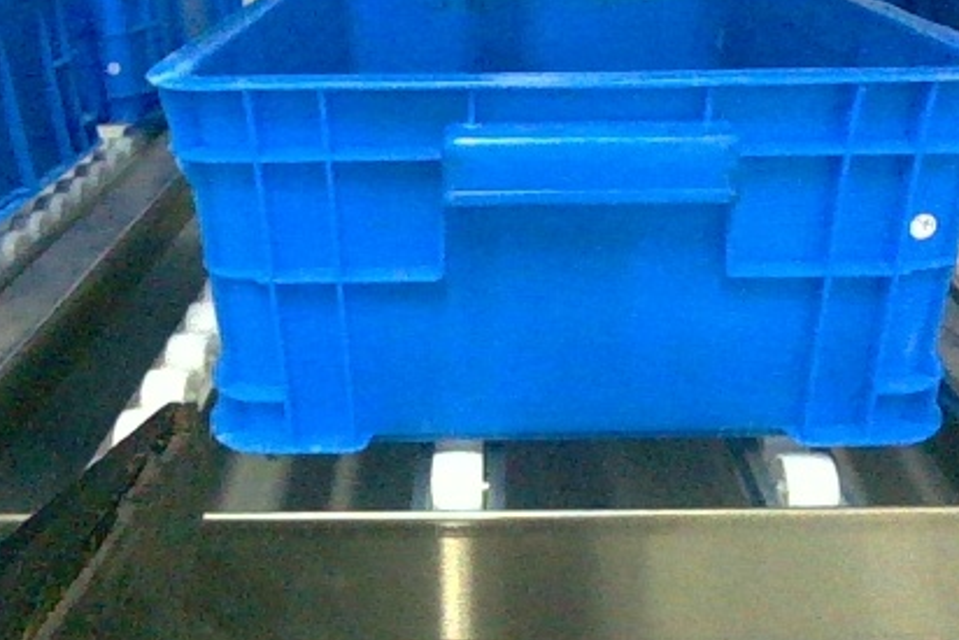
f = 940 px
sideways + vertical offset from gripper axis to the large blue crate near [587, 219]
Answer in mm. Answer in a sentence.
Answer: To line the gripper up with the large blue crate near [587, 219] in its own frame, it should move 24 millimeters right and 94 millimeters down.
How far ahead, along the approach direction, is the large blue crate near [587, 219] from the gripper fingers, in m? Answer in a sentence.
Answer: The along-axis distance from the fingertips to the large blue crate near [587, 219] works out to 0.231 meters.
